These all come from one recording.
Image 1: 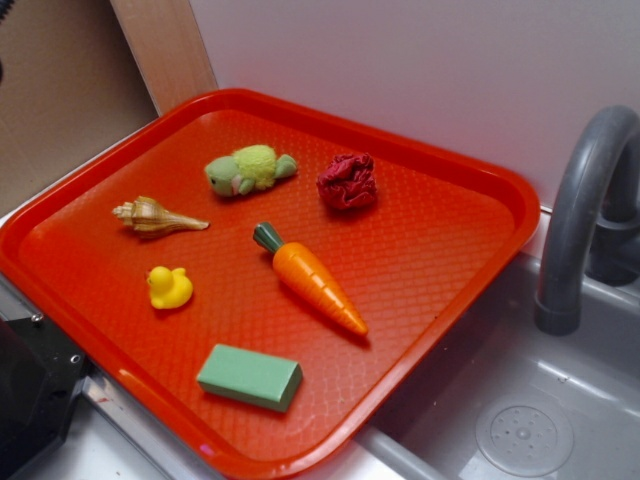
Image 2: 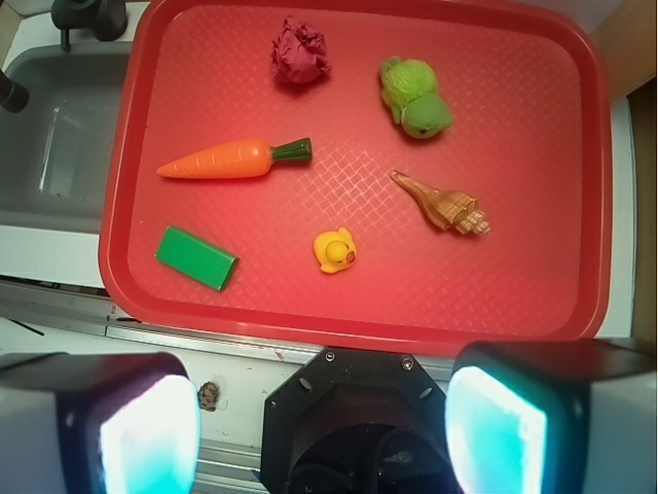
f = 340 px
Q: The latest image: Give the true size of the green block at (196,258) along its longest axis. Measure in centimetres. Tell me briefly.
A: 6.3 centimetres or so.
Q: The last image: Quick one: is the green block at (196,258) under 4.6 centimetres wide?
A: yes
